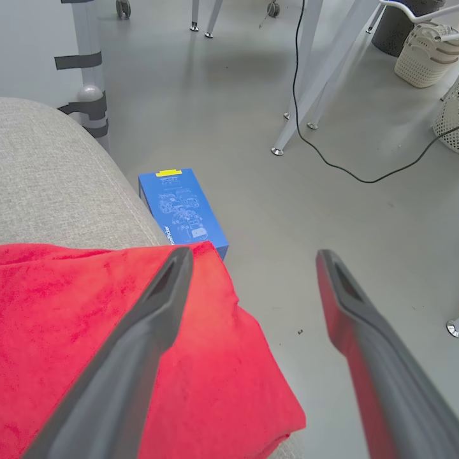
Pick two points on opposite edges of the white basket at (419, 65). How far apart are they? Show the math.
True size ~ 34.1 cm
Edge pixels: (398, 58), (443, 74)
Apparent size = sqrt((443 - 398)**2 + (74 - 58)**2) = 48 px
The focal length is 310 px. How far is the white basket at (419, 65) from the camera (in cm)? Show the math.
Depth = focal length * true size / apparent size = 310 * 34.1 / 48 = 220.2 cm
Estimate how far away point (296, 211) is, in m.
1.253
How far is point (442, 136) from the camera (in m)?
1.871
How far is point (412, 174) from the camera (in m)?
1.581
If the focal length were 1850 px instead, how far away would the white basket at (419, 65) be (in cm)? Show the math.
Depth = focal length * true size / apparent size = 1850 * 34.1 / 48 = 1314.3 cm
